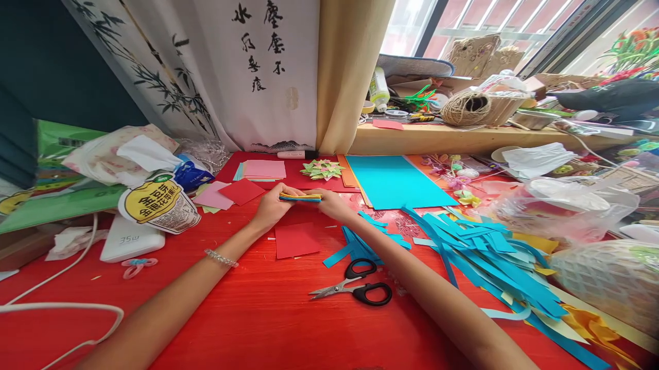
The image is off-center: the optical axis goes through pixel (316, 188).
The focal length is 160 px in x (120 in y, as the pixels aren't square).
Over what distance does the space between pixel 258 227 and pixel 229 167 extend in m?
0.294

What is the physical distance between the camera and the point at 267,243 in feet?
0.950

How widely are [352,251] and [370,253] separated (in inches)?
1.16

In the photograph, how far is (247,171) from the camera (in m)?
0.449

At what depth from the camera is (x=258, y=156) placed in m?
0.527

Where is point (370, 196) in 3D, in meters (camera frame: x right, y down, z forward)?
(0.131, 0.025, 0.396)

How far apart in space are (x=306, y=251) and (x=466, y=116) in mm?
630

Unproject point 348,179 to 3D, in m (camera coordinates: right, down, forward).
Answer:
(0.085, -0.035, 0.450)

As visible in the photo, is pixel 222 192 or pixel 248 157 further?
pixel 248 157

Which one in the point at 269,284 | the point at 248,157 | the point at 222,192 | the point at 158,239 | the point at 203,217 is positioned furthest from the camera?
the point at 248,157

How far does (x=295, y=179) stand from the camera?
440 millimetres

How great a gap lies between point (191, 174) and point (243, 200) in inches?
5.06

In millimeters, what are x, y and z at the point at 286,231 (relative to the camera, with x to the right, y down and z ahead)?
(-58, 107, 309)

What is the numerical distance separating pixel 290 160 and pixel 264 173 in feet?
0.359

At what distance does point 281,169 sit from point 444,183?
0.466m

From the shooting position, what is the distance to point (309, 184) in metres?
0.425

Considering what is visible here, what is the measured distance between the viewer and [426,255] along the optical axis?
283 mm

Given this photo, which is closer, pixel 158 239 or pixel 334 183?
pixel 158 239

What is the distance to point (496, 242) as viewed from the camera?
27.2 centimetres

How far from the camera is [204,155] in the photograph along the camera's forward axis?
1.494 ft

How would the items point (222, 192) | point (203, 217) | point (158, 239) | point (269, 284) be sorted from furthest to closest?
point (222, 192) > point (203, 217) > point (158, 239) > point (269, 284)

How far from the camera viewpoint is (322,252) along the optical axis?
27.8 cm

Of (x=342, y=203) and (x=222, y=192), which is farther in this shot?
(x=222, y=192)
